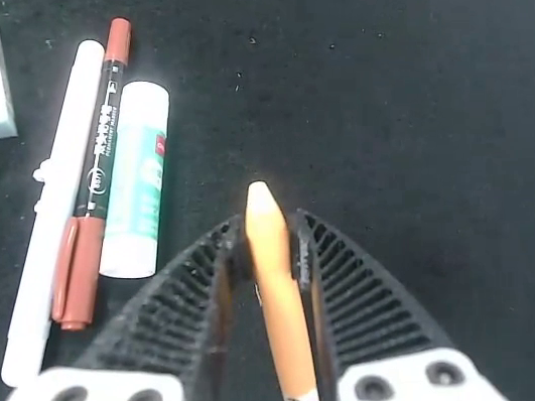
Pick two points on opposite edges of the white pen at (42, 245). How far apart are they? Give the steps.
True span ≈ 13.9 cm
Edge pixels: (14, 386), (84, 41)
Span in the image = √((84 - 14)² + (386 - 41)²) = 352 px
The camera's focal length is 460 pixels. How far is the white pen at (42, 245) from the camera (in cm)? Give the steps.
Depth = focal length · true span / span in the image = 460 · 13.9 / 352 = 18.2 cm
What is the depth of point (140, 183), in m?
0.176
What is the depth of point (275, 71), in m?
0.243
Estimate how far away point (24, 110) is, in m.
0.193
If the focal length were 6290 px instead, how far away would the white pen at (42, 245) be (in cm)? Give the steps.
Depth = focal length · true span / span in the image = 6290 · 13.9 / 352 = 248.4 cm
